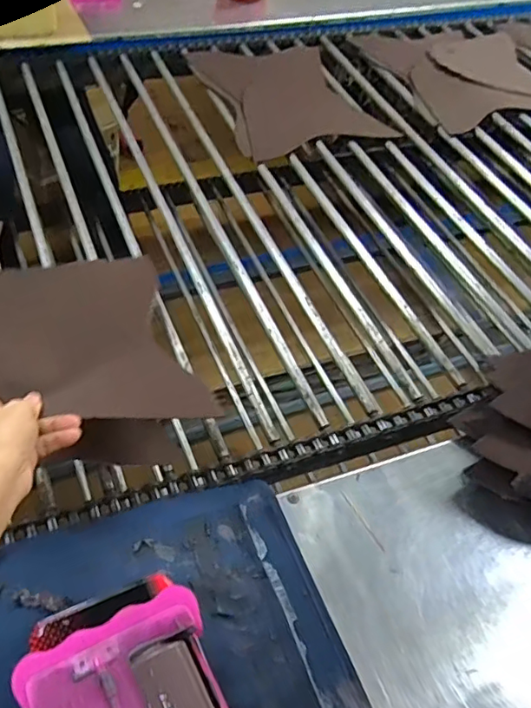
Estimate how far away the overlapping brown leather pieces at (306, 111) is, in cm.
94.3
